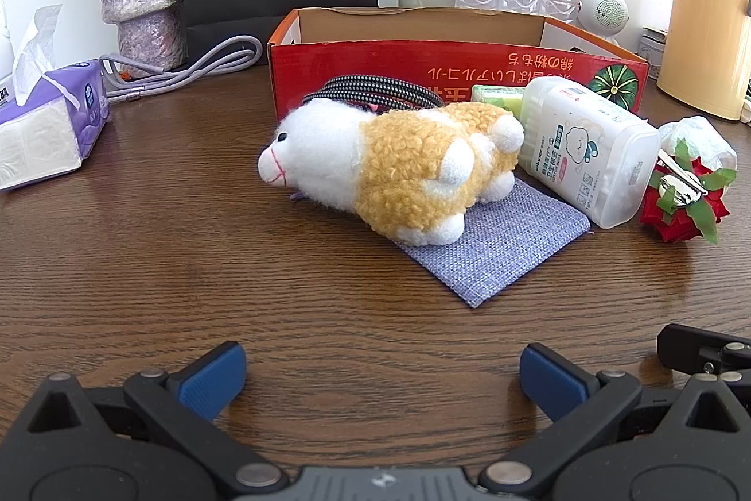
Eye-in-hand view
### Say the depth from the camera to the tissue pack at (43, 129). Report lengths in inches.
Maybe 9.9 in.

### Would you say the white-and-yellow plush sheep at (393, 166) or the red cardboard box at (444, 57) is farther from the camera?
The red cardboard box is the more distant one.

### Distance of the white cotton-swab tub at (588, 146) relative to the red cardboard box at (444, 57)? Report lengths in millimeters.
Straight line: 138 mm.

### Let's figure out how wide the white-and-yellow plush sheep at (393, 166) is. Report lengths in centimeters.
Just about 6.0 cm.

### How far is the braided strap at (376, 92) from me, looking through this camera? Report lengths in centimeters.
Depth: 23.3 cm.

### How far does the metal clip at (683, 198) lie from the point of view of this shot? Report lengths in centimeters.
Looks like 20.0 cm.

